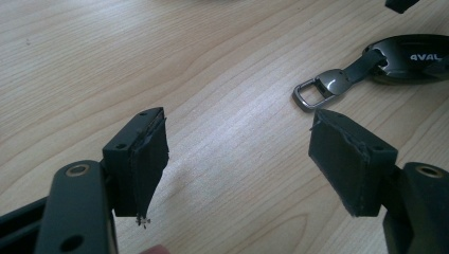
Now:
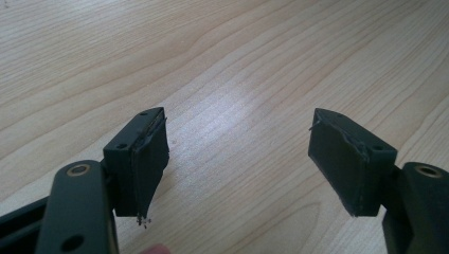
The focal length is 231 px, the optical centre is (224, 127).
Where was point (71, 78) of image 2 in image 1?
[80, 104]
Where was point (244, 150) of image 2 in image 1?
[234, 165]
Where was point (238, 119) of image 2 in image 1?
[229, 135]
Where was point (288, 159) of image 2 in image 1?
[276, 172]
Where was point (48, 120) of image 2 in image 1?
[60, 141]
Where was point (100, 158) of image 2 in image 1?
hidden
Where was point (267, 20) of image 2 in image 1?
[258, 40]
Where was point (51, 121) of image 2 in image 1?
[62, 142]
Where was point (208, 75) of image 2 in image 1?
[201, 95]
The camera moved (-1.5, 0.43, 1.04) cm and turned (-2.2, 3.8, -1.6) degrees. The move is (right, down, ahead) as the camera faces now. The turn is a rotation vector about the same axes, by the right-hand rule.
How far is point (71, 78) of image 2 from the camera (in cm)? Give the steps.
In image 1: (80, 104)
Lens distortion: small
With the camera's turn undone = (80, 104) rotated by (2.2, -3.8, 1.6) degrees = (58, 89)
Parallax in x = 58 - 71 = -13 px
Pixels from centre = 58 - 224 = -166 px
Depth = (focal length * move right - pixels from centre * move ahead) / parallax = (231 * (-1.5) - (-166) * 1.04) / (-13) = (-346.5 - (-172.64)) / (-13) = -173.86 / (-13) = 13.4 cm
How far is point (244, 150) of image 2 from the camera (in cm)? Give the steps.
In image 1: (234, 165)
Lens distortion: small
With the camera's turn undone = (234, 165) rotated by (2.2, -3.8, 1.6) degrees = (218, 156)
Parallax in x = 218 - 244 = -26 px
Pixels from centre = 218 - 224 = -6 px
Depth = (focal length * move right - pixels from centre * move ahead) / parallax = (231 * (-1.5) - (-6) * 1.04) / (-26) = (-346.5 - (-6.24)) / (-26) = -340.26 / (-26) = 13.1 cm
